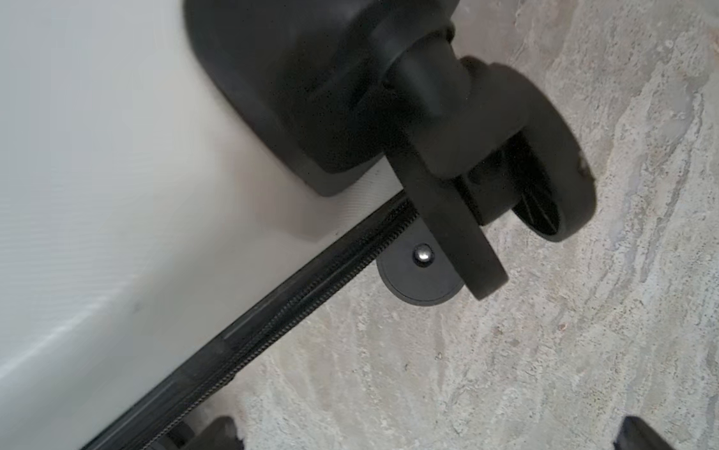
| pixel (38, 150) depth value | 94 millimetres |
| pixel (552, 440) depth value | 274 millimetres |
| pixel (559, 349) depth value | 276 millimetres |
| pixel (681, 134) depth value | 271 millimetres |
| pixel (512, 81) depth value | 100 millimetres |
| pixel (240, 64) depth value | 93 millimetres |
